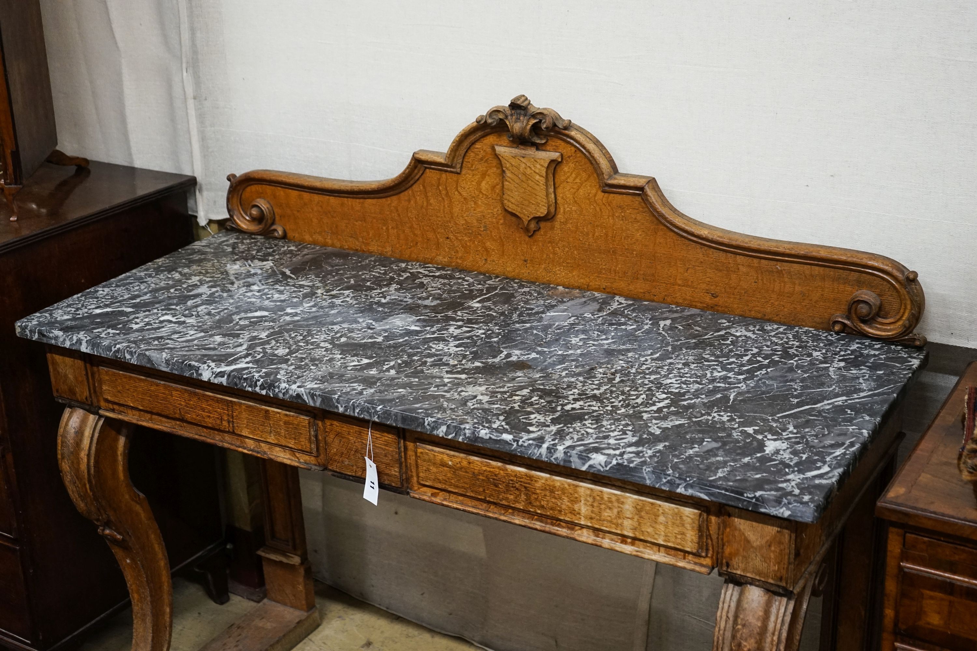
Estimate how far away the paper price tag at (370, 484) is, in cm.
158.9
